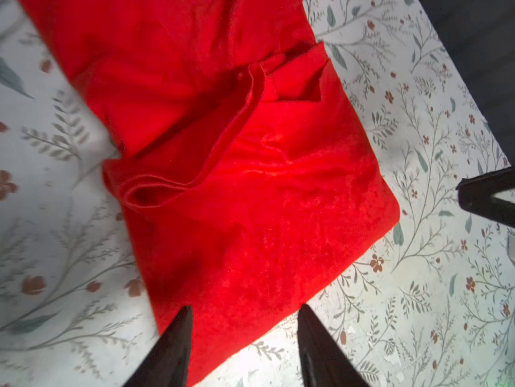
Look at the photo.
Seen from the wrist camera, the red cloth seen at (244, 180) sits off the gripper axis vertically, at 0.016 m up.
In camera coordinates, the red cloth seen at (244, 180) has a depth of 0.180 m.
Lining my fingers up with the red cloth seen at (244, 180) takes a sideways move of 0.003 m to the right.
